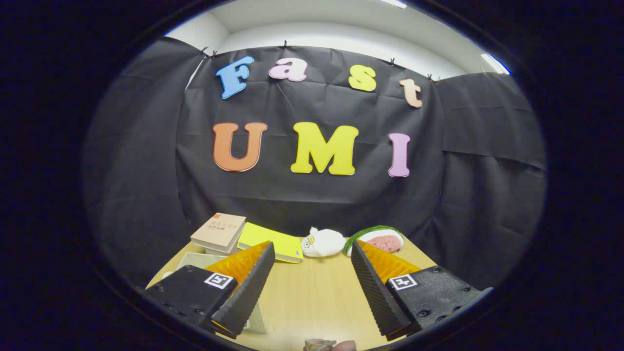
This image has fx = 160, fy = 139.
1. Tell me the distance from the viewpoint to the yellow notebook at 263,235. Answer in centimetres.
58.3 cm.
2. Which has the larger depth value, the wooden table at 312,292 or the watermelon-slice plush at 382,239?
That's the watermelon-slice plush.
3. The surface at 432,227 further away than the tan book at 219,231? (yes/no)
Yes
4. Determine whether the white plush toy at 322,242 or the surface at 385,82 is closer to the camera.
Closer: the white plush toy at 322,242
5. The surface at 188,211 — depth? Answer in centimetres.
Roughly 77.9 cm.
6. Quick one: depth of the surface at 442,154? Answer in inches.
35.2 in from the camera.
